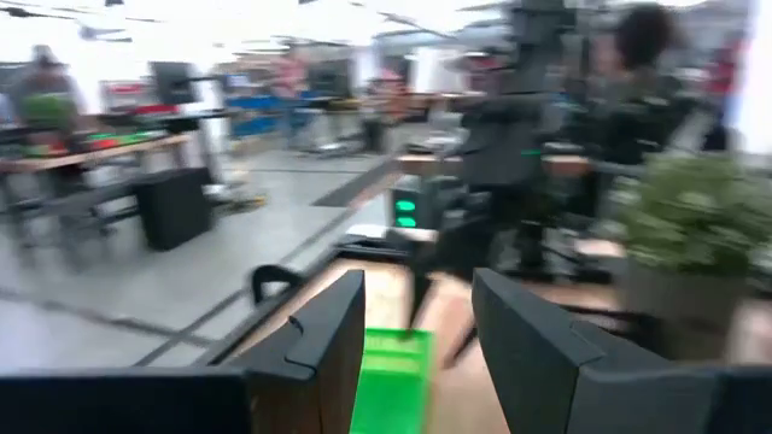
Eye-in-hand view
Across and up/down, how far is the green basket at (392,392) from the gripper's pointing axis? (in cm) Left by 0.7 cm / down by 27.3 cm.
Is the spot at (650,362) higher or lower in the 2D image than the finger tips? Lower.
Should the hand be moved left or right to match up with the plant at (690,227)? Right.
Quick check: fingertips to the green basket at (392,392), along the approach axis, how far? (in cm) 24.6 cm.
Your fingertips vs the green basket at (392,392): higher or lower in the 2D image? Higher.
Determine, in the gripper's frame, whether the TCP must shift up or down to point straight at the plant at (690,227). Down.
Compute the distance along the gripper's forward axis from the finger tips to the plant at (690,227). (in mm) 285 mm.
